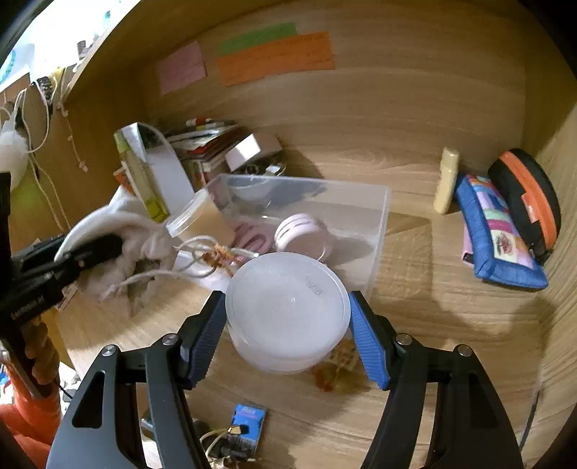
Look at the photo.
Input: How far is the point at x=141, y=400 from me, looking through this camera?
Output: 6.2 inches
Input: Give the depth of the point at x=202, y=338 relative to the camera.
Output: 3.0 inches
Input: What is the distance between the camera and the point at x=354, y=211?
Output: 10.7 inches
